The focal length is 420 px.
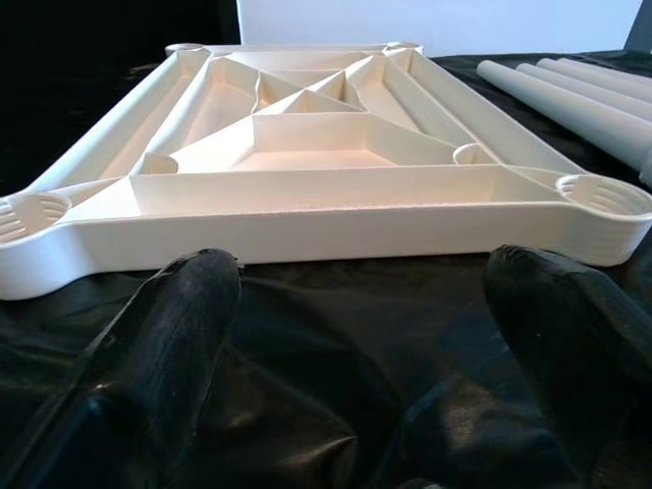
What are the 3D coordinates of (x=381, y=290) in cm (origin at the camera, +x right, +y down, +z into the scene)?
(2.1, 1.9, 17.3)

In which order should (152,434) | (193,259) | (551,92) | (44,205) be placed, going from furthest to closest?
(551,92), (44,205), (193,259), (152,434)

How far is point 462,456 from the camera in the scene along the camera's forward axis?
4.87 inches

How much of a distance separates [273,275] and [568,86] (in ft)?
1.295

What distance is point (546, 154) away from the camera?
0.780 ft

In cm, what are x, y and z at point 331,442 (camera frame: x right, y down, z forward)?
(0.0, 6.0, 12.6)

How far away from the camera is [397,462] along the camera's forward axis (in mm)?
122

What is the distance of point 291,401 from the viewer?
0.136 meters

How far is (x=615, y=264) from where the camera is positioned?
0.196 m

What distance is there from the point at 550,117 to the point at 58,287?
407 mm

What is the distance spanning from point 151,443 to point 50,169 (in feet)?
0.688

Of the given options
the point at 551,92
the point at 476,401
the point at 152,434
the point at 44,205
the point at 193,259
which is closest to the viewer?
the point at 152,434

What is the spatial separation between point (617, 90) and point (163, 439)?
0.469m

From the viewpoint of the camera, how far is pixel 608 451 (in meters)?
0.062

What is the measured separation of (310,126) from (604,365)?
0.251 meters

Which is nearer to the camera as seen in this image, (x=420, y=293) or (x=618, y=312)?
(x=618, y=312)

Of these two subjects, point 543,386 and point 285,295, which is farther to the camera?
point 285,295

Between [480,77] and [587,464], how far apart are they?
0.519m

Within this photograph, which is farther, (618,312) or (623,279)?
(623,279)

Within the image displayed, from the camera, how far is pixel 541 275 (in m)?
0.078

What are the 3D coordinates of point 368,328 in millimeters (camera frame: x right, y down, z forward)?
(14, 31, 155)

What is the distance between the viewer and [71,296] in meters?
0.171

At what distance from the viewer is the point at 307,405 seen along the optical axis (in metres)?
0.135
